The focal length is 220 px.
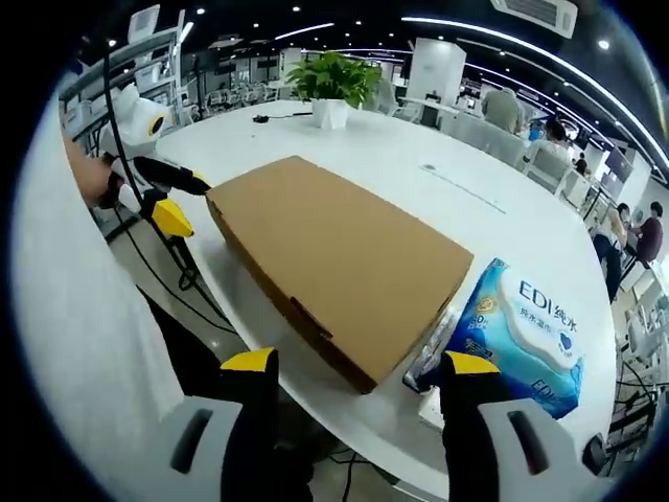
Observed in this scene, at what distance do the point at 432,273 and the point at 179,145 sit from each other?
115.7 centimetres

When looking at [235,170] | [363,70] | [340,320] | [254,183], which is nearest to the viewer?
[340,320]

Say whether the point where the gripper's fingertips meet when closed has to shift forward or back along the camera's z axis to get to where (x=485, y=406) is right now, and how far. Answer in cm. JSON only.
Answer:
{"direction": "back", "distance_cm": 7.1}

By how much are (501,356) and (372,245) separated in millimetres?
138

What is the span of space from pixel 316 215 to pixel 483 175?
68.3cm

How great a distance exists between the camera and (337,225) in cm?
20.6

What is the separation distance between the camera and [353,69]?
0.58 metres

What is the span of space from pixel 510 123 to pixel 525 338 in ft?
9.02

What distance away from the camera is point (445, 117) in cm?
241.7

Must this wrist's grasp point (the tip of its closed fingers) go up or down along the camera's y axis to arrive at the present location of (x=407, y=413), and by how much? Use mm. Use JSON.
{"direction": "down", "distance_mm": 100}

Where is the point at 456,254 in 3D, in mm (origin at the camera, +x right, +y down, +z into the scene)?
(100, -1, 194)

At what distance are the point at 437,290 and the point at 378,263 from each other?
0.05 meters

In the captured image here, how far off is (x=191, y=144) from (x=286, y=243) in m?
0.94

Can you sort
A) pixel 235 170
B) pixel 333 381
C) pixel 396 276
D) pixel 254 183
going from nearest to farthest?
pixel 396 276 < pixel 333 381 < pixel 254 183 < pixel 235 170

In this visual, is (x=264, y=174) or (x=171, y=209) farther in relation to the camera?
(x=264, y=174)

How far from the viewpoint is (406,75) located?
415.8 centimetres

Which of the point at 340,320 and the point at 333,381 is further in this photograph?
the point at 333,381

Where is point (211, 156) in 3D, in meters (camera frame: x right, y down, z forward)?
(-0.458, -0.326, 0.563)

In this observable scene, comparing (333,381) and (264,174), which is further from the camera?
(264,174)

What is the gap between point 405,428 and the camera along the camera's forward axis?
161 millimetres

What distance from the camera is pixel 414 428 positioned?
0.16 meters

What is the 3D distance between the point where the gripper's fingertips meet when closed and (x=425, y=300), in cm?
5.8

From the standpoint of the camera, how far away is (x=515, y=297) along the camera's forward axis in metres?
0.13

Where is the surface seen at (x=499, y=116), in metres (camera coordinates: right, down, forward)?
(1.640, -1.547, 1.669)

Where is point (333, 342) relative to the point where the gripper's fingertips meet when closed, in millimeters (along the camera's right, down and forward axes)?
(-22, -2, 1)

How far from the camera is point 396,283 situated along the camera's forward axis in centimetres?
16.6

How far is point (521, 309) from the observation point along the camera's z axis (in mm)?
119
